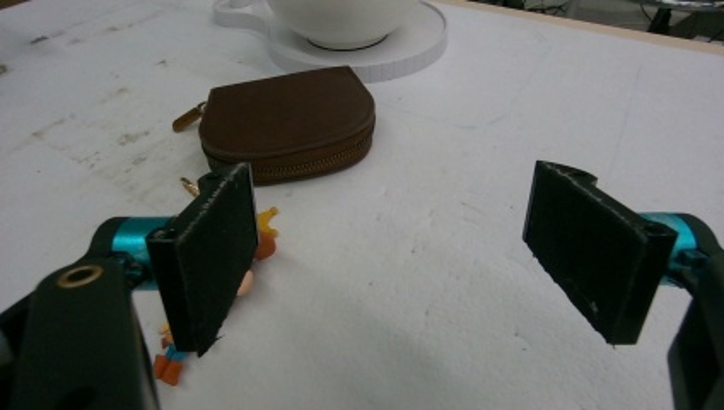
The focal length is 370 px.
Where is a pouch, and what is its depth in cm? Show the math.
Pixel: (284, 120)
Endpoints: (202, 143), (375, 112)
Size in pixels = sqrt((375 - 202)^2 + (143 - 112)^2) = 176 px
Real size: about 10.0 cm
Distance from the camera = focal length * real size / size in pixels = 370 * 10.0 / 176 = 21.0 cm
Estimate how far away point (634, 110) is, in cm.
25.6
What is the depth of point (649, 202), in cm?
19.8
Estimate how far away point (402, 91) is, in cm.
28.5
